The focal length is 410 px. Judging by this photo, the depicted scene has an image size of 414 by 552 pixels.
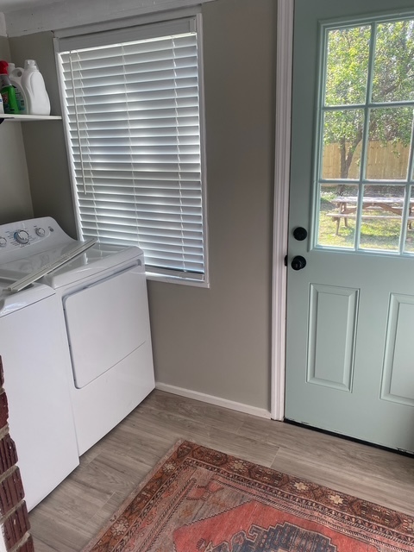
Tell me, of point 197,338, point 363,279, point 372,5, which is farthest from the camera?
point 197,338

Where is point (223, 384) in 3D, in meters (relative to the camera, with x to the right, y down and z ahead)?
(0.10, 0.64, 2.46)

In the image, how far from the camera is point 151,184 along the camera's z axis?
2.33m

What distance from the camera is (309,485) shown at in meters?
1.91

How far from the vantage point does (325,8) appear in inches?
67.3

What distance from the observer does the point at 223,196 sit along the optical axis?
2.15 m

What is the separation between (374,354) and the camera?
2.01 metres

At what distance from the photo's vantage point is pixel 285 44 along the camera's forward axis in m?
1.80

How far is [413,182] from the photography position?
1.73m

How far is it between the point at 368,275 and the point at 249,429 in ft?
3.49

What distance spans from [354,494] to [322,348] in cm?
67

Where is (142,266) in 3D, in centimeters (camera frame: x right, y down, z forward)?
(-37, -6, 242)

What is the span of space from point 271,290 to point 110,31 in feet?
5.16

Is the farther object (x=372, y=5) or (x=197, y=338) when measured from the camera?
(x=197, y=338)

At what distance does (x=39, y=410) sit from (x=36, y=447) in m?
0.16

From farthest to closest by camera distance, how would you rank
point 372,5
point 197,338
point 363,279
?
point 197,338
point 363,279
point 372,5

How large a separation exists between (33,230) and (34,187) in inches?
17.3

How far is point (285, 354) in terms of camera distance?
223cm

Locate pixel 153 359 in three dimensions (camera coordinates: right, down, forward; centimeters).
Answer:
(-34, 53, 265)

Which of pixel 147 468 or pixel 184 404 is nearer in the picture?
pixel 147 468

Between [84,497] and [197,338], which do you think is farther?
[197,338]

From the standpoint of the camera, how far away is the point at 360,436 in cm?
215

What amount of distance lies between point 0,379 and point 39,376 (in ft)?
3.45
